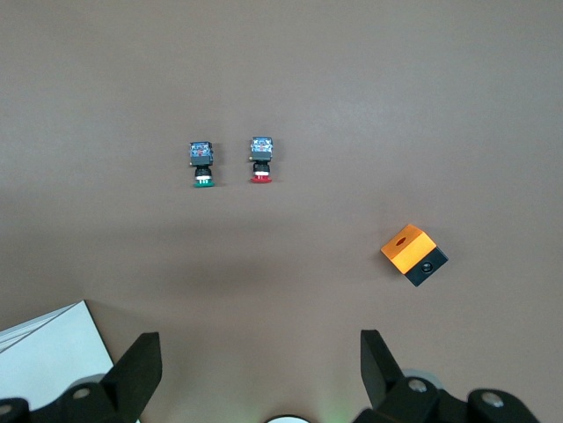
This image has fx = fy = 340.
Pixel (266,392) from the red button at (260,161), distance, in centimeters?
approx. 46.9 centimetres
Let me know the depth of the red button at (260,161). Measure in centimeters.
approx. 60.7 centimetres
What's the length of the vector from pixel (494,100) to pixel (507,114), in centimeters?
approx. 3.2 centimetres
For this image, is the camera closer to pixel (508,57) or not, when compared with pixel (266,392)?
yep
